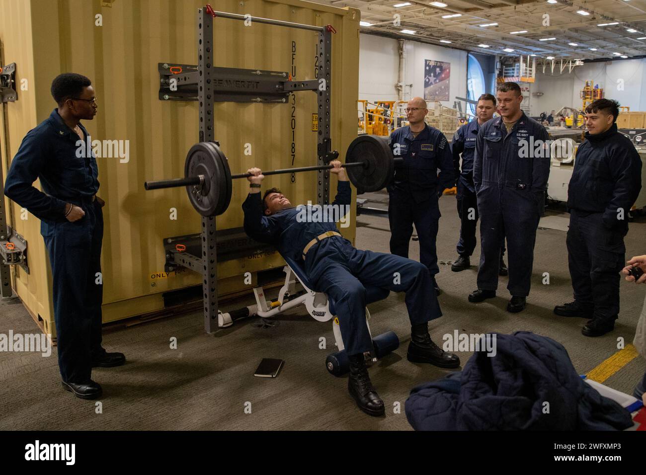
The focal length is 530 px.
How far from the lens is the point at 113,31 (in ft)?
10.5

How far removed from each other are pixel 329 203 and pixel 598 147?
74.2 inches

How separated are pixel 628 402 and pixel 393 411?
1249 mm

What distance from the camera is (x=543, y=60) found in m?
22.4

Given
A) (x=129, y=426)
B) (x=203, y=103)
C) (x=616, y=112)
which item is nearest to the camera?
(x=129, y=426)

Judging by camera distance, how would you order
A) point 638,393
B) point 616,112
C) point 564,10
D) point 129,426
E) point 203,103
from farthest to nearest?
point 564,10 → point 616,112 → point 203,103 → point 129,426 → point 638,393

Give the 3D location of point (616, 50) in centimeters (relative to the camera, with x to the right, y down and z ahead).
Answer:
(1138, -722, 2052)

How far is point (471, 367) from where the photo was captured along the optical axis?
1.44m

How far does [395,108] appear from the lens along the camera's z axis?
12.2 m

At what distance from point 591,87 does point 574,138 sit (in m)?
10.2

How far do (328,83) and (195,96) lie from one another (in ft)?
2.96

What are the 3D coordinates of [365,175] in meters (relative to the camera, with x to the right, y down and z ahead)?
(0.30, -0.43, 3.70)

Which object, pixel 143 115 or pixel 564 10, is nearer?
pixel 143 115

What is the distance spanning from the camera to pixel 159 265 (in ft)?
11.9

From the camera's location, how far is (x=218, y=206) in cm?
275

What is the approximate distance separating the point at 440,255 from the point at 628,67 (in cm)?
2089

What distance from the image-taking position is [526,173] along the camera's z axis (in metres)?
3.81

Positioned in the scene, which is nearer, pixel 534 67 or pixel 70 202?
pixel 70 202

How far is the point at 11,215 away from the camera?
12.8ft

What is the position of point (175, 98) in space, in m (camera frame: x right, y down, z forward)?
(-0.98, -0.92, 3.51)

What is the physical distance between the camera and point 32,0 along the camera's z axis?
114 inches

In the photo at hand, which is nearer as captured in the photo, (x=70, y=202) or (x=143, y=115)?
(x=70, y=202)
